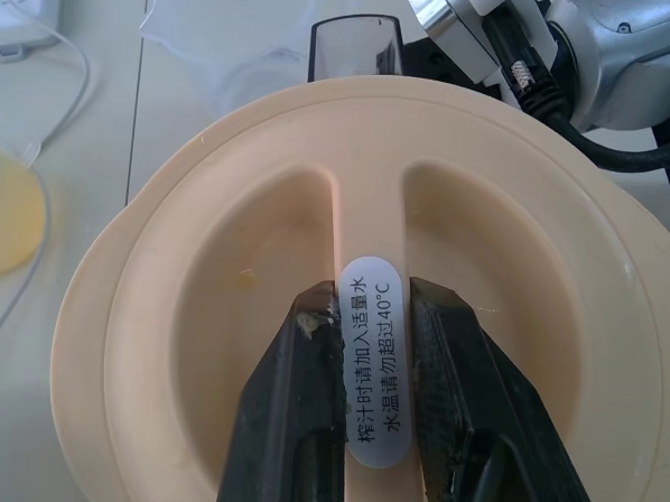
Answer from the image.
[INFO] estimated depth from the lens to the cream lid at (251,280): 117 millimetres
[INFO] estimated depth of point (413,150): 108 millimetres
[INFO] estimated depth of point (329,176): 106 millimetres
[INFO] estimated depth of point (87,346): 97 millimetres
